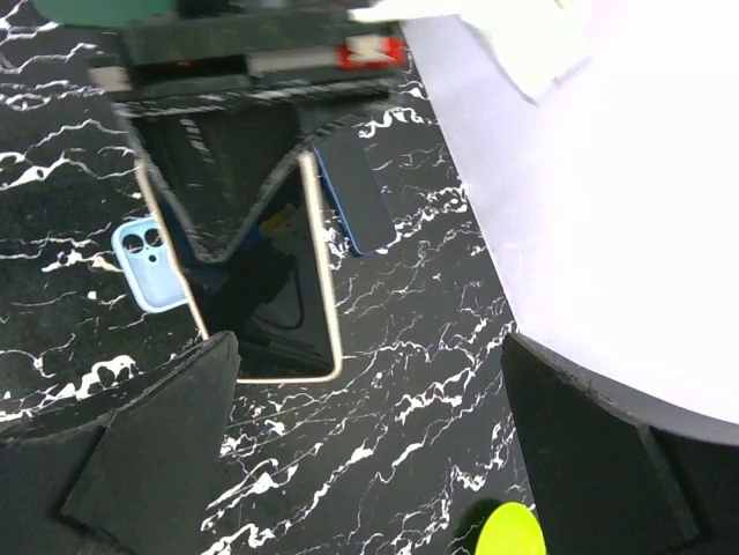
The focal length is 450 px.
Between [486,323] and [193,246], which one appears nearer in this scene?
[193,246]

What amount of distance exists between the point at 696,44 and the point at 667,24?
0.113 ft

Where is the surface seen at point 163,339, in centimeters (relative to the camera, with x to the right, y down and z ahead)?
(-17.2, 4.6, 36.7)

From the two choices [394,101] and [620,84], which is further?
[620,84]

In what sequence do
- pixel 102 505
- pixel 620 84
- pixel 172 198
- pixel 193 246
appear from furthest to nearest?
pixel 620 84 → pixel 193 246 → pixel 172 198 → pixel 102 505

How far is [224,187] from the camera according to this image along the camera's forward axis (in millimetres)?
184

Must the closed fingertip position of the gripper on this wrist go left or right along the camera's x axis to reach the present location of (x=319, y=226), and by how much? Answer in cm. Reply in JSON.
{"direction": "left", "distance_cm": 2.4}

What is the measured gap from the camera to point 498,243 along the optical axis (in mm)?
673

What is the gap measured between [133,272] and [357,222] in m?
0.24

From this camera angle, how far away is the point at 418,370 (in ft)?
1.78

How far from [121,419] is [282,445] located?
0.36 m

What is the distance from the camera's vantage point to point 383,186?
56.5cm

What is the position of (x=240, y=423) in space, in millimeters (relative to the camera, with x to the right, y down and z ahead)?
(-116, 123, 393)

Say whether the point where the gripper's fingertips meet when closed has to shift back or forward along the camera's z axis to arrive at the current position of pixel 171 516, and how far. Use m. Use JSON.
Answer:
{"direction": "back", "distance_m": 0.050}

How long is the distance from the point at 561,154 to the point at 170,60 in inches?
20.79

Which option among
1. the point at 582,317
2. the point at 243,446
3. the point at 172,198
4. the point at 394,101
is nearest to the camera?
the point at 394,101

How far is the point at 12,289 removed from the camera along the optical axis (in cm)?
31.0

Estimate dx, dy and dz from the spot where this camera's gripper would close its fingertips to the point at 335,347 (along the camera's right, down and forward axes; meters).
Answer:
(-0.020, 0.017, 0.108)

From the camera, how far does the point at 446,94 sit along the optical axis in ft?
2.11

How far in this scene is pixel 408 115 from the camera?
62.4cm

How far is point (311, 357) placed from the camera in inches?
10.33

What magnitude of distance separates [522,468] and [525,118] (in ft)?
1.56

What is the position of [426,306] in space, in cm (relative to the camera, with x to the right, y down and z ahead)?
(6.6, 3.1, 57.2)

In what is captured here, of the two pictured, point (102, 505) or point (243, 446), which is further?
point (243, 446)

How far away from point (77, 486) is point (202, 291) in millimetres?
172

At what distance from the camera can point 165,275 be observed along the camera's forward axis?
375 mm

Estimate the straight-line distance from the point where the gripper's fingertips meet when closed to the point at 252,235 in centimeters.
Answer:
9.3
